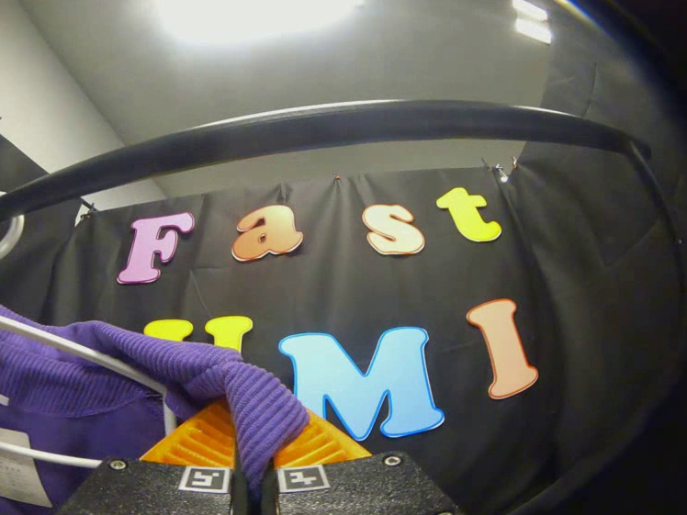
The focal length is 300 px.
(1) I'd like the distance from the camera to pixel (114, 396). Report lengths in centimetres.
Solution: 11.1 centimetres, roughly.
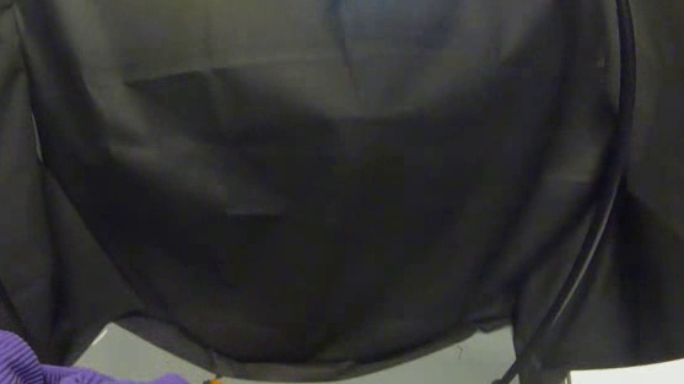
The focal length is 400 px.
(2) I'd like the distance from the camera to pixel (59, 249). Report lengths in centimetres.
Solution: 90.8 centimetres, roughly.
